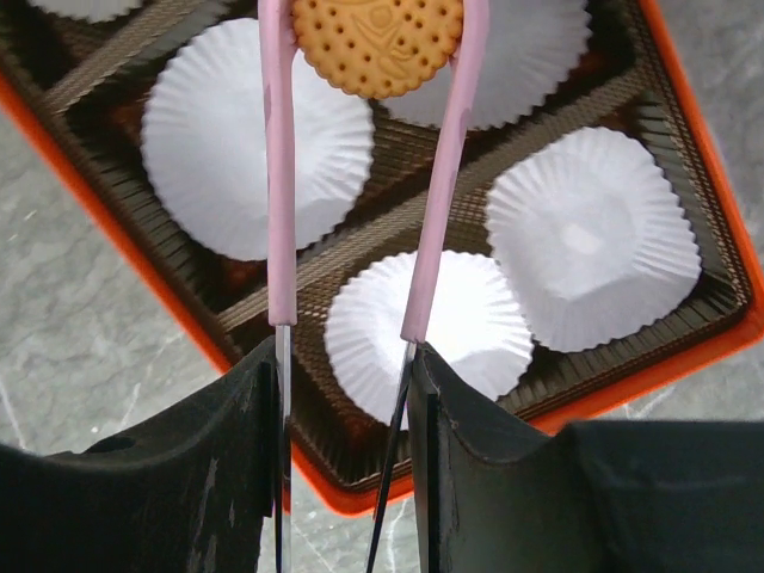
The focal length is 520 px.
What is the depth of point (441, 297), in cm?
25.1
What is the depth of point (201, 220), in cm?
22.7
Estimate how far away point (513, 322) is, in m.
0.236
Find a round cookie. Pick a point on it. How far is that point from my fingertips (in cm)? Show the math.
Where the fingertips would meet: at (350, 349), depth: about 14.9 cm
Round cookie: at (377, 44), depth: about 13.1 cm
Forward = object depth - fingertip depth = 13.1 - 14.9 = -1.8 cm
Right of the fingertips: about 0.7 cm
Down from the fingertips: about -8.0 cm
Total distance = sqrt(forward^2 + right^2 + down^2) = sqrt((-1.8)^2 + 0.7^2 + (-8.0)^2) = 8.2 cm
